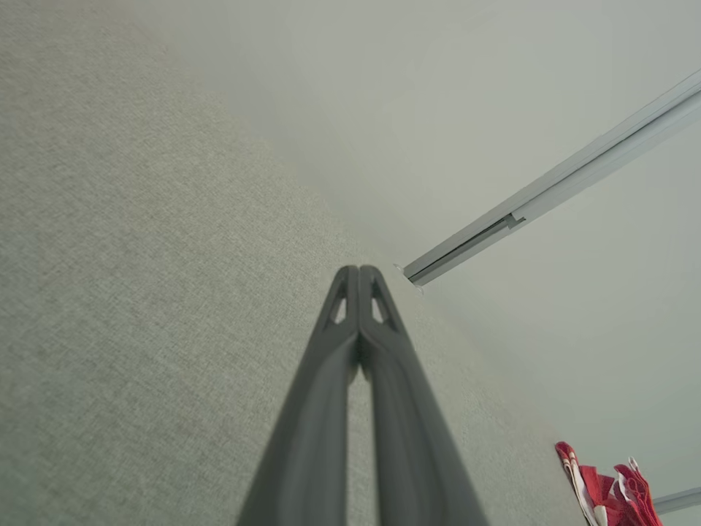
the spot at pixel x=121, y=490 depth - 0.15 meters
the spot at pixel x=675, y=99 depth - 0.55 meters
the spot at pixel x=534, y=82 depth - 0.58 meters
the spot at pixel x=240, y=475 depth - 0.18 meters
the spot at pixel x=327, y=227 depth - 0.38 meters
